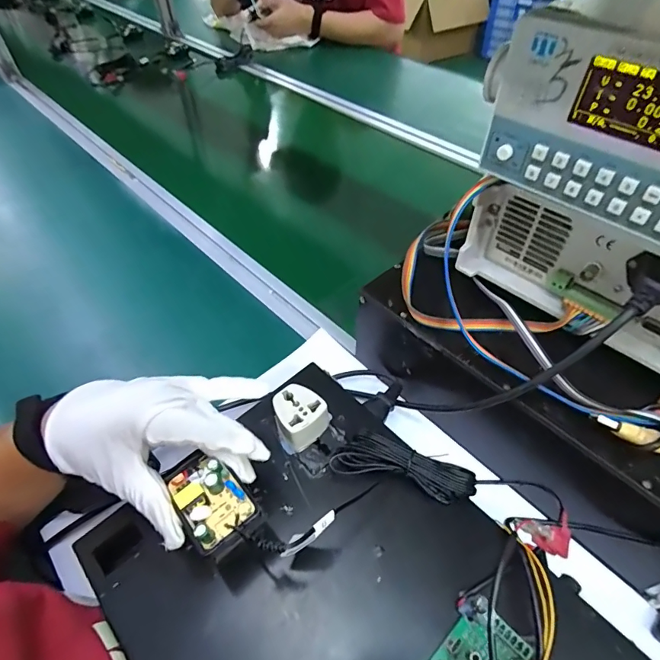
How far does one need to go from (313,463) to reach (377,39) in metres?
1.265

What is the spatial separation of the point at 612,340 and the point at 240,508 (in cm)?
29.1

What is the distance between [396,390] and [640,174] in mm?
248

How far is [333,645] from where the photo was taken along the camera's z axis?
27.6 cm

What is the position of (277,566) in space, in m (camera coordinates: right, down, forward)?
(-0.038, 0.168, 0.306)

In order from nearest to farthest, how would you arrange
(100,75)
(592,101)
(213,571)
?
(592,101) → (213,571) → (100,75)

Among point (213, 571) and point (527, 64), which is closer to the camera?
point (527, 64)

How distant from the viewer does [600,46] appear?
0.690 ft

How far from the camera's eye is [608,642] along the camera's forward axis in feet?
0.849

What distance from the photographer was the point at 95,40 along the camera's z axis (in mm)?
1321

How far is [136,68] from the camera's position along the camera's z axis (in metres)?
1.119

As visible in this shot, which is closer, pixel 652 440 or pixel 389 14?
pixel 652 440

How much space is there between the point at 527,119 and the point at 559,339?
0.542 feet

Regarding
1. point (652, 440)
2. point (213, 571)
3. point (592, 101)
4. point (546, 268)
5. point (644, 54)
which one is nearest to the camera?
point (644, 54)

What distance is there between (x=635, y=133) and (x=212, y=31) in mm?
1518

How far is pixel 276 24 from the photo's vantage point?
1.133 m

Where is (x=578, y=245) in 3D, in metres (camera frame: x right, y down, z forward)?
(0.180, -0.061, 0.311)

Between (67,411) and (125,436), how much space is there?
1.95 inches

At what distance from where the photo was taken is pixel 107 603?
280 millimetres

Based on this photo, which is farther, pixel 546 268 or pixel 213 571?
pixel 546 268

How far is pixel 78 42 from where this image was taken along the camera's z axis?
4.346ft

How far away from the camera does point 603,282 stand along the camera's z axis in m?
0.314

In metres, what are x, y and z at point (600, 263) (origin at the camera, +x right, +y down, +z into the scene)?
(0.194, -0.048, 0.308)
